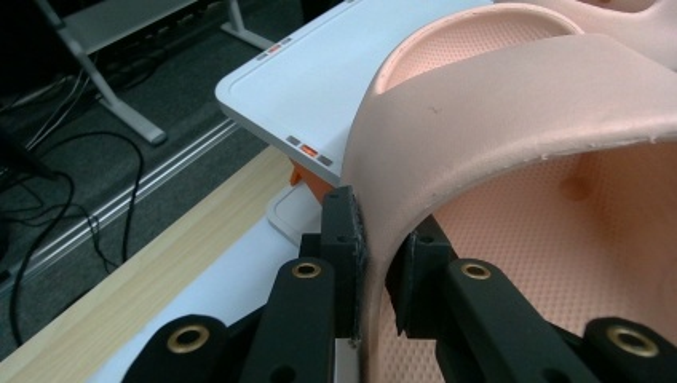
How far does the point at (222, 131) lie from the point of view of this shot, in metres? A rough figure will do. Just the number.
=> 1.45
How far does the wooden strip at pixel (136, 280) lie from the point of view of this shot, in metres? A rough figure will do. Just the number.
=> 0.37
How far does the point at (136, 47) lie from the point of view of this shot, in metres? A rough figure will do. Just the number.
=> 1.85
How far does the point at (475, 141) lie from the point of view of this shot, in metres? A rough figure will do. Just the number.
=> 0.08
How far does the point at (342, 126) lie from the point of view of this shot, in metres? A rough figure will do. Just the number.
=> 0.22
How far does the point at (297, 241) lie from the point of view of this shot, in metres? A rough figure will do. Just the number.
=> 0.36
